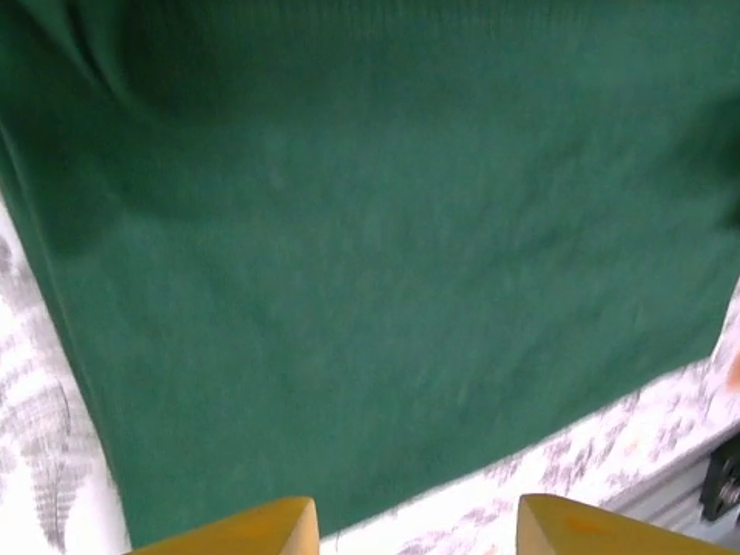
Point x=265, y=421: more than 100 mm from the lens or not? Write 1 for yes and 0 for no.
1
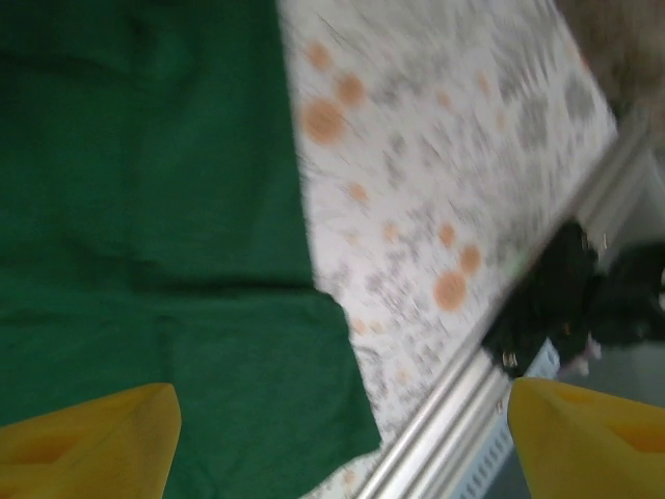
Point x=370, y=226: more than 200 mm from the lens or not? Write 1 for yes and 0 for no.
1
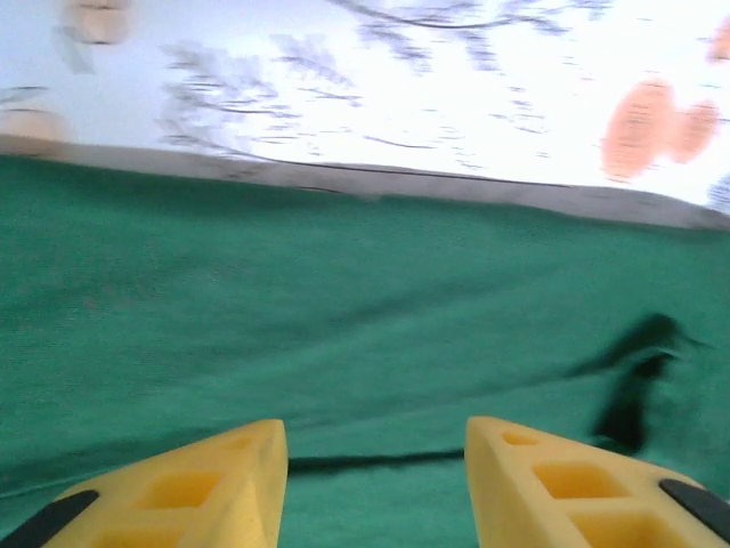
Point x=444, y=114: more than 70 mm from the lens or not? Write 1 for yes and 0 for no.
1
